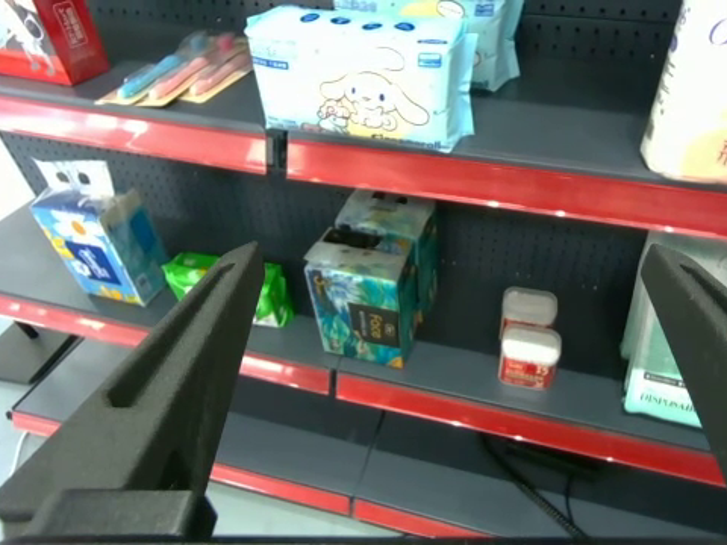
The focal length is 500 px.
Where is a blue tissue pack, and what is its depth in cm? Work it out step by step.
Position in the image: (362, 73)
Edges: (251, 63), (466, 87)
Apparent span = √((466 - 251)² + (87 - 63)²) = 216 px
True span ≈ 20.5 cm
Depth = focal length · true span / apparent span = 500 · 20.5 / 216 = 47.5 cm
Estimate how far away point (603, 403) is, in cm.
72.9
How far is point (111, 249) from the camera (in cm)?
76.4
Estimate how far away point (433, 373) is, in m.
0.765
